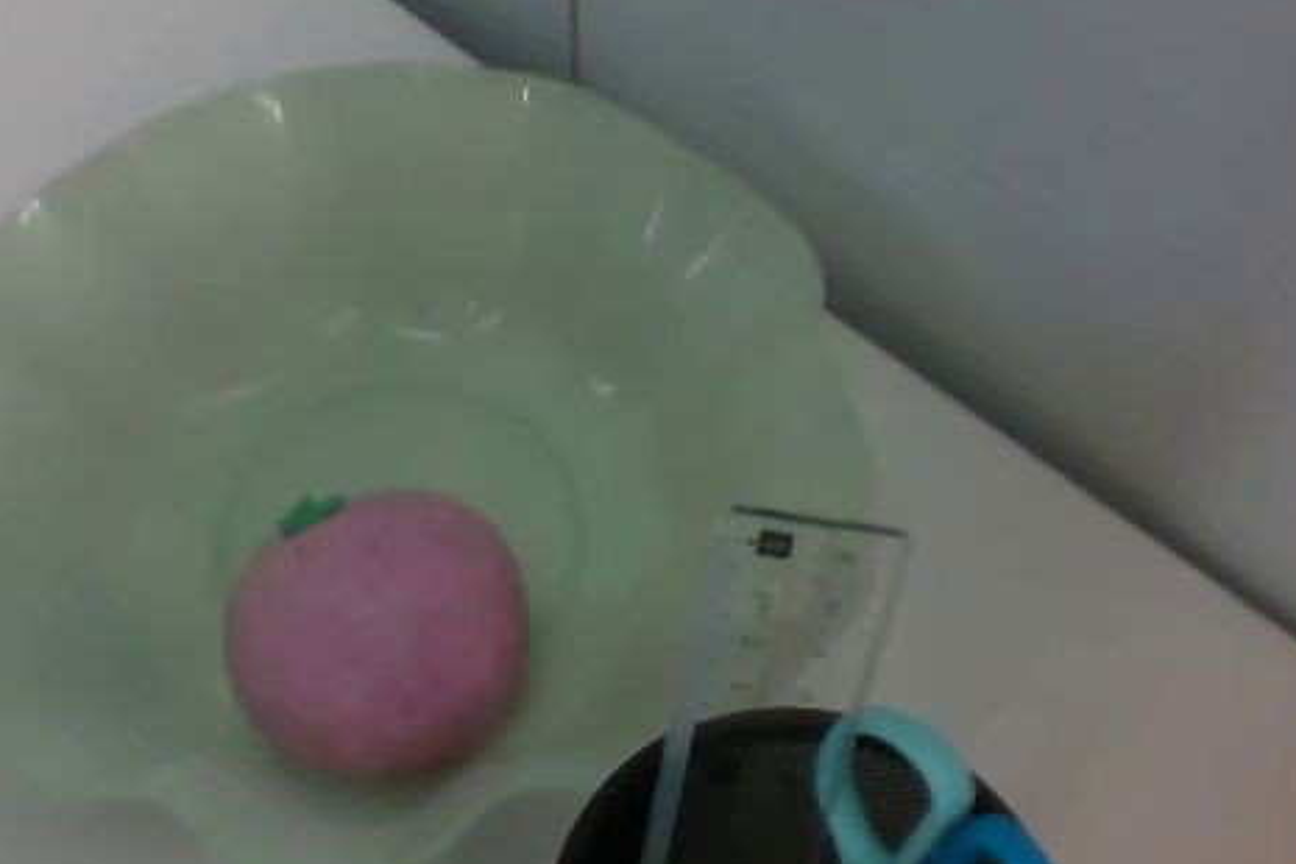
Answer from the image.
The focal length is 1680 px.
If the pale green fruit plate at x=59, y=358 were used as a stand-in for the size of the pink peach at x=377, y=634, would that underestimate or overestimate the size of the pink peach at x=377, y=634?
overestimate
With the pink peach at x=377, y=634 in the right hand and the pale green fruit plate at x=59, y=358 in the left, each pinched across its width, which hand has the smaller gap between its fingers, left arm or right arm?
right arm
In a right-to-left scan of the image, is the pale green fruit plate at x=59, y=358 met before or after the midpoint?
after
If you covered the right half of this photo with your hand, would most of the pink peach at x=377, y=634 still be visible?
yes
